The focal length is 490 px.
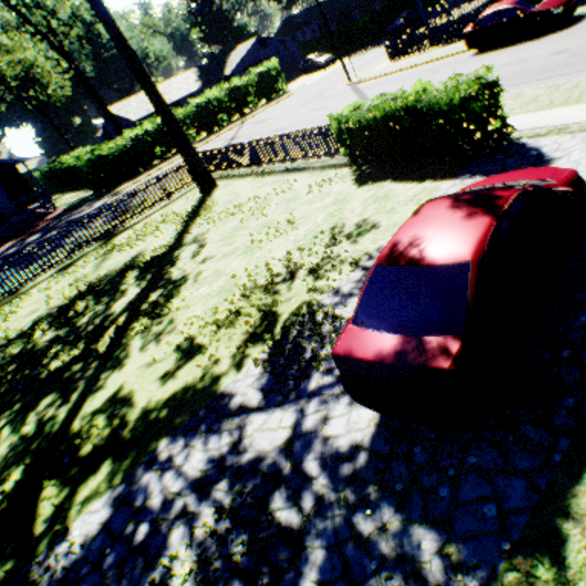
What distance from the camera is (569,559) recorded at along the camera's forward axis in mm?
3853

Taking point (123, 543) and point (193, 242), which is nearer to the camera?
point (123, 543)

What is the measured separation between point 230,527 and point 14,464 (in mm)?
5413

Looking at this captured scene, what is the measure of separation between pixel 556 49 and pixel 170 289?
15603 mm

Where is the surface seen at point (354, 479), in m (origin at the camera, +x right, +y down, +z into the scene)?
(0.69, 1.97, 5.47)

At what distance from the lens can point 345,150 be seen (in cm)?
1453

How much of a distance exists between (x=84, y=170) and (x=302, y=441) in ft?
119

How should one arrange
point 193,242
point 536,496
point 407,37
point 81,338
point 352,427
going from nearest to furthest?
1. point 536,496
2. point 352,427
3. point 81,338
4. point 193,242
5. point 407,37

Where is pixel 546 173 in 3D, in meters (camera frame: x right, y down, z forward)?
(3.76, -1.77, 6.75)

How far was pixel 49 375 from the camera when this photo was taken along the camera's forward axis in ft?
39.5

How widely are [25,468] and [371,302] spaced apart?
6.78 meters

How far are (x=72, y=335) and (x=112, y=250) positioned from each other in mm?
7169

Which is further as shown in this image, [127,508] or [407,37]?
[407,37]

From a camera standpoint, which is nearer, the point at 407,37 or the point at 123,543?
the point at 123,543

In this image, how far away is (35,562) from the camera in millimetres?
6890

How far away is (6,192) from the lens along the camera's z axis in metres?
44.7

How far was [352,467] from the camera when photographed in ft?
18.4

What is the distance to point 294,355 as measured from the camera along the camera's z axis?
313 inches

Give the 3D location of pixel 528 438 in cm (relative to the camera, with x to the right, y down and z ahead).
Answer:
(234, 141, 481)

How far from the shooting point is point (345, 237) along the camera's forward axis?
427 inches

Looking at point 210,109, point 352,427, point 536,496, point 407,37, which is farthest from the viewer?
point 210,109

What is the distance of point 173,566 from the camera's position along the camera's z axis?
18.9ft

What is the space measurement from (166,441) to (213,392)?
3.20ft
